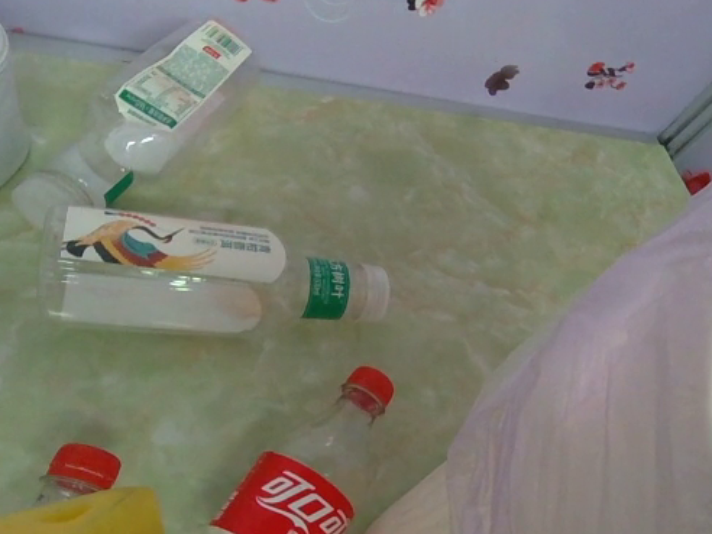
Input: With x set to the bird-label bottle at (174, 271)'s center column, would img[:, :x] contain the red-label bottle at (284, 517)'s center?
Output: No
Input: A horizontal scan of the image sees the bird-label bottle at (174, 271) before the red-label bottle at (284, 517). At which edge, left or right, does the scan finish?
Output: Right
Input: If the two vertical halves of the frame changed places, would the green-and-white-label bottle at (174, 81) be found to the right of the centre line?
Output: Yes
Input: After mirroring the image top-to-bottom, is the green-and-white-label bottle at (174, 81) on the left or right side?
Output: Left
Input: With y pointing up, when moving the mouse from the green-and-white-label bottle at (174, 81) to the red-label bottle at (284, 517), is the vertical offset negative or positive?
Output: Negative
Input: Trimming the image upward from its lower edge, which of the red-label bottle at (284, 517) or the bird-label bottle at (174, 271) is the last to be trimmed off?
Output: The bird-label bottle
